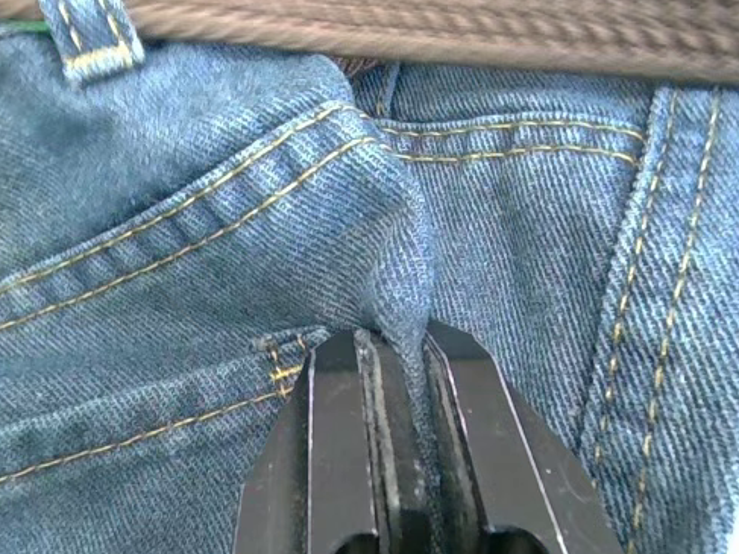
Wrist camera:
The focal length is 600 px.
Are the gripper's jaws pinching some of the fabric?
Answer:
Yes, they are.
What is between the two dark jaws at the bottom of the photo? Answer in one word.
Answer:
Denim
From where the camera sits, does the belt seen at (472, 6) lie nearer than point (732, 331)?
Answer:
No
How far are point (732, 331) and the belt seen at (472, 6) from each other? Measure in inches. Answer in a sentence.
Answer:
The segment joining point (732, 331) and the belt seen at (472, 6) has a length of 2.6 inches.
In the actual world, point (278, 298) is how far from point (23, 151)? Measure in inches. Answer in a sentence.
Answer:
Point (23, 151) lies at a distance from point (278, 298) of about 2.3 inches.
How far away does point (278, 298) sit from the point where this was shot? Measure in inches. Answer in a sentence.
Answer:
The distance between the lens and point (278, 298) is 3.9 inches.
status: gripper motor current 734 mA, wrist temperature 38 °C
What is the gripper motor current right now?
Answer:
734 mA
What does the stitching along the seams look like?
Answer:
It runs in yellowish-gold dashed lines, often in parallel pairs.
